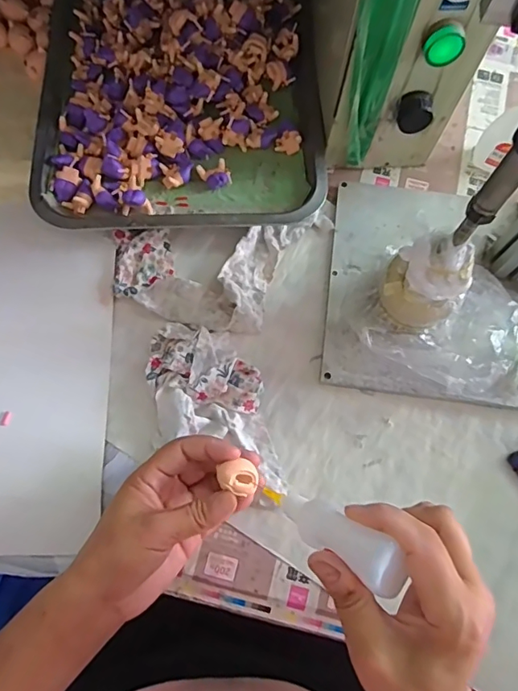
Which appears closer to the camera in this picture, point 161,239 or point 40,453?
point 40,453

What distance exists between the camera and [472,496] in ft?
1.28

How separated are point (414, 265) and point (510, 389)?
163 millimetres

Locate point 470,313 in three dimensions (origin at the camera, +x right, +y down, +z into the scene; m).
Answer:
(0.185, -0.028, 0.423)

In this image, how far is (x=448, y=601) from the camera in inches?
9.36

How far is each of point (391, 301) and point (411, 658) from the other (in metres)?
0.25

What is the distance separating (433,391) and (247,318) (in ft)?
0.55

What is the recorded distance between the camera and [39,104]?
459mm

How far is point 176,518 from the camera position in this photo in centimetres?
32.1

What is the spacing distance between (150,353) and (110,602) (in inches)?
7.39

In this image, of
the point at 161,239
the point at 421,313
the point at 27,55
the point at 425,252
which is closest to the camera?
the point at 425,252

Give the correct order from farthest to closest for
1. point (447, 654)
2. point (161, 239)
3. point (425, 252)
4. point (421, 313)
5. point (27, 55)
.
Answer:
point (27, 55) → point (161, 239) → point (421, 313) → point (425, 252) → point (447, 654)

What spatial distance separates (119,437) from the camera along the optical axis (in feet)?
1.30

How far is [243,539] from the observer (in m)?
0.38

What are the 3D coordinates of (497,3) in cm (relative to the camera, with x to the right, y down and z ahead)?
(10.1, -14.5, 20.6)

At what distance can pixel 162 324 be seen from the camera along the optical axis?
0.42 meters

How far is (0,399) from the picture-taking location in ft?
1.30

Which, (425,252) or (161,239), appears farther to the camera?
(161,239)

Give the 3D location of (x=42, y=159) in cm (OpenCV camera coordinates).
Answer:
(-19.5, -16.7, 43.7)

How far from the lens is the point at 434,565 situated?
0.24m

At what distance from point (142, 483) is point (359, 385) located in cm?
19.1

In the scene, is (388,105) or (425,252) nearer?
(425,252)

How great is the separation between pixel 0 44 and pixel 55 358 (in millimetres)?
337
